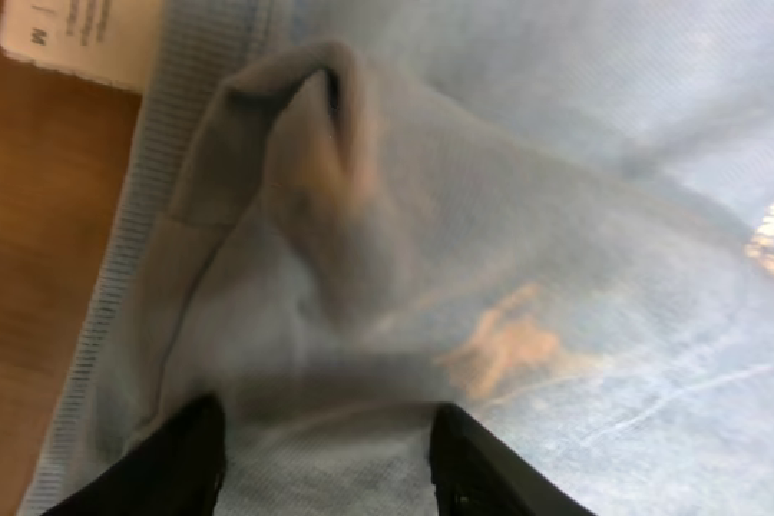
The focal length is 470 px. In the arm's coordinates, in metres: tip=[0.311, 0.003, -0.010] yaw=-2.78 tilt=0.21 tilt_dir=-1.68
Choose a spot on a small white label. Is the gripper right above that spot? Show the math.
Small white label: at (88, 37)
Going straight down, the gripper lands at: (325, 420)
Gap right in the picture ≈ -0.040 m
Gap up in the picture ≈ 0.073 m
Picture right, in the arm's axes = (cos(yaw), sin(yaw)) = (cos(-2.78), sin(-2.78)) = (-0.935, -0.354)
Picture up, in the arm's axes = (-sin(yaw), cos(yaw)) = (0.354, -0.935)
Move = gap right × picture right + gap up × picture up = -0.040 × (-0.935, -0.354) + 0.073 × (0.354, -0.935) = (0.063, -0.054) m
New position = tip + move = (0.311, 0.003) + (0.063, -0.054) = (0.374, -0.051) m
Length of the move = √(0.063² + (-0.054)²) = 0.083 m
Lined up (within 0.02 m)? 0.083 ≥ 0.02, so no
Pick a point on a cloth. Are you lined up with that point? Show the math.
Cloth: at (416, 250)
Going straight down, the gripper lands at: (325, 420)
Gap right in the picture ≈ 0.017 m
Gap up in the picture ≈ 0.036 m
Picture right, in the arm's axes = (cos(yaw), sin(yaw)) = (cos(-2.78), sin(-2.78)) = (-0.935, -0.354)
Picture up, in the arm's axes = (-sin(yaw), cos(yaw)) = (0.354, -0.935)
Move = gap right × picture right + gap up × picture up = 0.017 × (-0.935, -0.354) + 0.036 × (0.354, -0.935) = (-0.003, -0.040) m
New position = tip + move = (0.311, 0.003) + (-0.003, -0.040) = (0.308, -0.037) m
Length of the move = √((-0.003)² + (-0.040)²) = 0.040 m
Lined up (within 0.02 m)? 0.040 ≥ 0.02, so no
